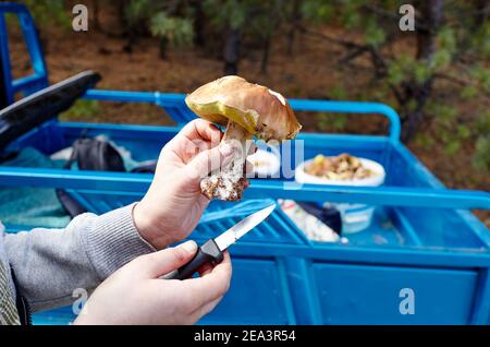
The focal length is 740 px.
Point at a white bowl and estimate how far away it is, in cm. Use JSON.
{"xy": [343, 182], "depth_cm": 225.8}
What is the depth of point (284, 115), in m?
1.33
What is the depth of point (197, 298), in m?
1.19
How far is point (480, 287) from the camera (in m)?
1.75
